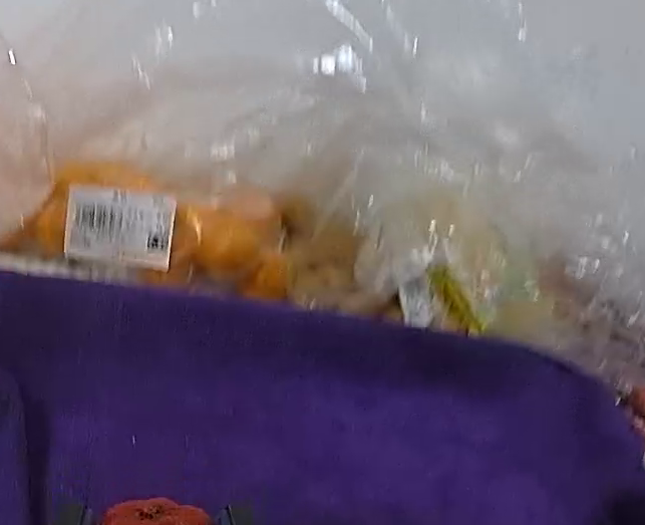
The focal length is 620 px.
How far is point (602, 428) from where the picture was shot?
31.3 centimetres

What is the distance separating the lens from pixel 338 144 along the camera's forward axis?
31.3 cm

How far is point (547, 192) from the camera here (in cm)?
28.7

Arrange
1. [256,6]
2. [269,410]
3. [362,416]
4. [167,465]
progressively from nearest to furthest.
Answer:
[256,6]
[167,465]
[269,410]
[362,416]

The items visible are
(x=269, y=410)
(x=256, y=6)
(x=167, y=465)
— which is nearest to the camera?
(x=256, y=6)

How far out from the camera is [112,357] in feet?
0.761

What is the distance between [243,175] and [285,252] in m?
0.055

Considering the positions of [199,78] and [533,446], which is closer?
[199,78]

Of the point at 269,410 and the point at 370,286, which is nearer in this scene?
the point at 269,410

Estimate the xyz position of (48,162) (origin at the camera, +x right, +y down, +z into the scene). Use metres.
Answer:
(-0.090, -0.036, 0.192)

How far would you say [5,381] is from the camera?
183mm

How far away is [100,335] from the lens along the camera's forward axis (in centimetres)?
23.0

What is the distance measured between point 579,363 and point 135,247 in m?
0.256

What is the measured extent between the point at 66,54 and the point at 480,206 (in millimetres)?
204

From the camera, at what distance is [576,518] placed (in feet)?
0.906

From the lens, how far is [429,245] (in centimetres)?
31.6

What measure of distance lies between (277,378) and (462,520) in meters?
0.104

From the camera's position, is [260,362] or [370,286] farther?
[370,286]

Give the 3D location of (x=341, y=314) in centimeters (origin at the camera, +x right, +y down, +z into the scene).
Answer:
(0.9, 2.4, 28.2)

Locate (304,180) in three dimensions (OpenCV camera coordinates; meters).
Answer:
(-0.008, -0.043, 0.324)

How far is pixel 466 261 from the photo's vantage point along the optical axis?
0.320m

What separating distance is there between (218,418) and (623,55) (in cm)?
38.0

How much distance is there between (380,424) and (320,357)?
0.042m
